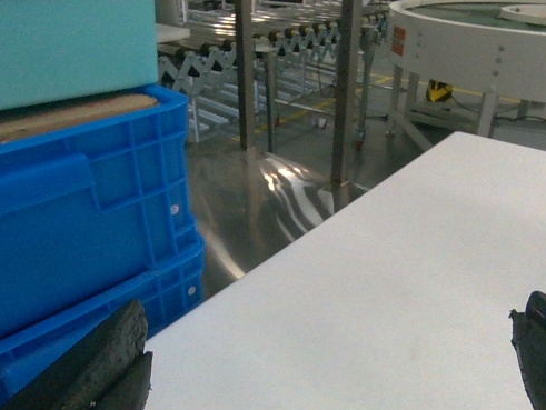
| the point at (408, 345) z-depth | 16.2in |
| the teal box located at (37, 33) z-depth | 15.2in |
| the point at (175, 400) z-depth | 14.6in |
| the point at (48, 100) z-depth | 16.3in |
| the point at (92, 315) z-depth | 16.4in |
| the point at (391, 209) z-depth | 25.2in |
